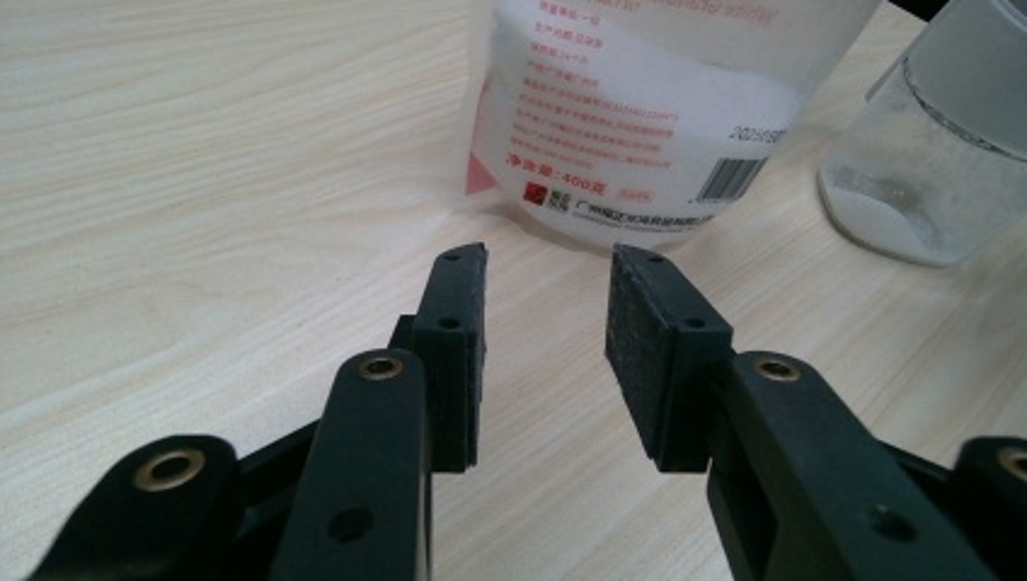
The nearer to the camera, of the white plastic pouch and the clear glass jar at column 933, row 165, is the white plastic pouch.
